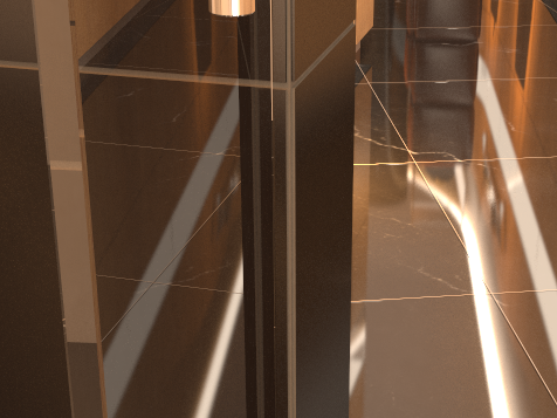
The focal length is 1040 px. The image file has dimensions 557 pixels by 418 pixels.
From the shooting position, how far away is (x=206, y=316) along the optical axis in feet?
3.00

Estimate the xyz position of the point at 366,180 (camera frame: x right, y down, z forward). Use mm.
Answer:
(305, -97, 3566)

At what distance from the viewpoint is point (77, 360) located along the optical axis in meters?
0.57

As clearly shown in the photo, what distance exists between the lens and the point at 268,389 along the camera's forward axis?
4.86 feet

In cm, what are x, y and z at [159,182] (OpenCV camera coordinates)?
(-8, -2, 70)

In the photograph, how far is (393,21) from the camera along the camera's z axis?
5.72 metres

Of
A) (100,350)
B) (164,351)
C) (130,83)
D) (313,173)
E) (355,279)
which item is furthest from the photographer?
(355,279)

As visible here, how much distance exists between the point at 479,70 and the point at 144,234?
433 cm

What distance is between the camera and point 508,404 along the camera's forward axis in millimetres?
2331

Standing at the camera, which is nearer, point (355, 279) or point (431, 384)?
point (431, 384)

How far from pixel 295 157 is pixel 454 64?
3603 millimetres

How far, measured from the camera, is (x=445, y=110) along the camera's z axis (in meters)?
4.27

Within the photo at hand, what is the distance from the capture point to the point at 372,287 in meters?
2.85

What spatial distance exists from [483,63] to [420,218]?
188cm

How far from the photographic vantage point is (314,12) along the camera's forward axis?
1.46 metres

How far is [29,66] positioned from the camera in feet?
4.94

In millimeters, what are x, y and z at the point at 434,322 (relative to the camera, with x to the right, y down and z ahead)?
(403, 292, 2671)

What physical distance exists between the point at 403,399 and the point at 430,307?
0.44 meters

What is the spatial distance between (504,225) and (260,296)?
2.02 meters

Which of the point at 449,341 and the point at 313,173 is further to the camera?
the point at 449,341

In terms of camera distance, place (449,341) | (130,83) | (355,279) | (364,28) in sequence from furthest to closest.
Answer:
(364,28) > (355,279) > (449,341) > (130,83)

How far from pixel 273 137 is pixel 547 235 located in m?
1.91

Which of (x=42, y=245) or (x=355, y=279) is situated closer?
(x=42, y=245)
